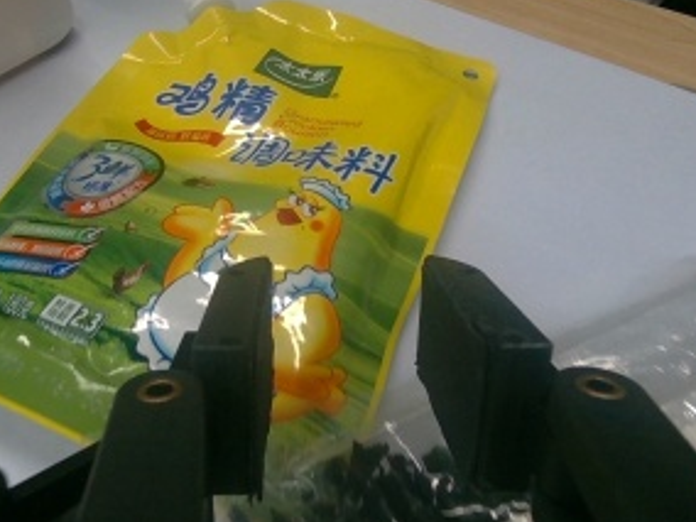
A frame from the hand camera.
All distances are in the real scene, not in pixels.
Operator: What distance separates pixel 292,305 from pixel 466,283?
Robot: approx. 66 mm
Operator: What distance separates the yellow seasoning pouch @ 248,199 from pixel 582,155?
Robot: approx. 129 mm
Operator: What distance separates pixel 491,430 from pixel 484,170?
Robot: approx. 143 mm
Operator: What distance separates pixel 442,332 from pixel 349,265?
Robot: approx. 70 mm
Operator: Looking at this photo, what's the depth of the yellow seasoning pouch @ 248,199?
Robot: approx. 165 mm
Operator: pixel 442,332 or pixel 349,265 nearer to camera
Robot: pixel 442,332
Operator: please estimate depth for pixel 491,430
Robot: approx. 76 mm
